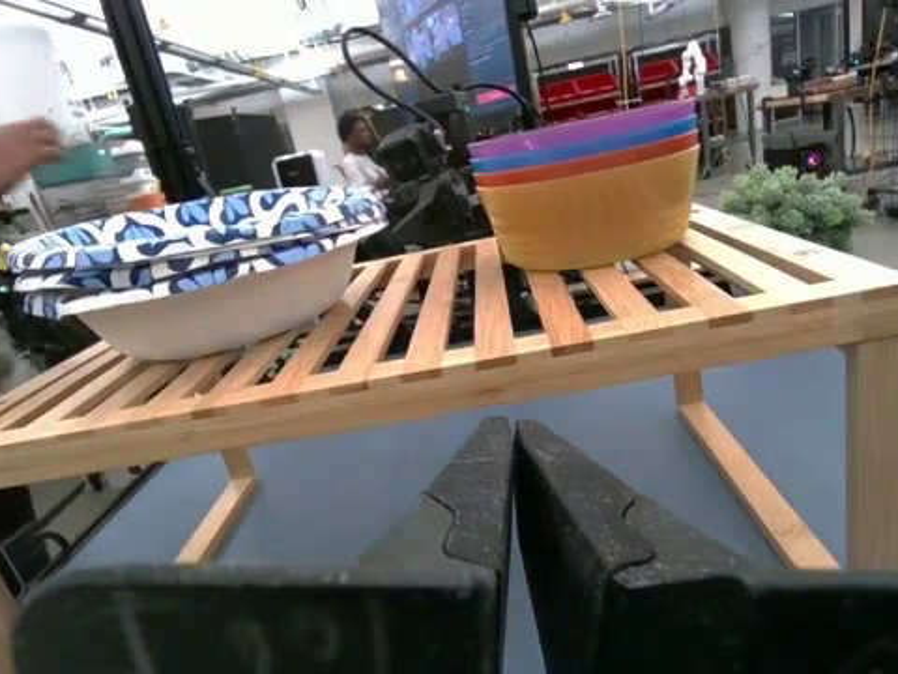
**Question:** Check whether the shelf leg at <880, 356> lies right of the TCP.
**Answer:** Yes.

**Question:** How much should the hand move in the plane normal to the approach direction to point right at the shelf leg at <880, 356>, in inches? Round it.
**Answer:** Right: 5in, then down: 1in.

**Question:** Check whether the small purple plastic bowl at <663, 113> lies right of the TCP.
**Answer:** Yes.

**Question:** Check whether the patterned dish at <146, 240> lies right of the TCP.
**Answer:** No.

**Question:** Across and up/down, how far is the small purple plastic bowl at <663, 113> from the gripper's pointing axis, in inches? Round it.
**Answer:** Right: 3in, then up: 2in.

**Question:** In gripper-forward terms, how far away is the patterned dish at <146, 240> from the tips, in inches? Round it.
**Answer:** 6in.

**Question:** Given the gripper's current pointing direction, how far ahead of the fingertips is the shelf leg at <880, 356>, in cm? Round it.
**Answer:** 10cm.

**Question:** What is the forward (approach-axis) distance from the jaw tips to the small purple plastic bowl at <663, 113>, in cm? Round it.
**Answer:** 19cm.

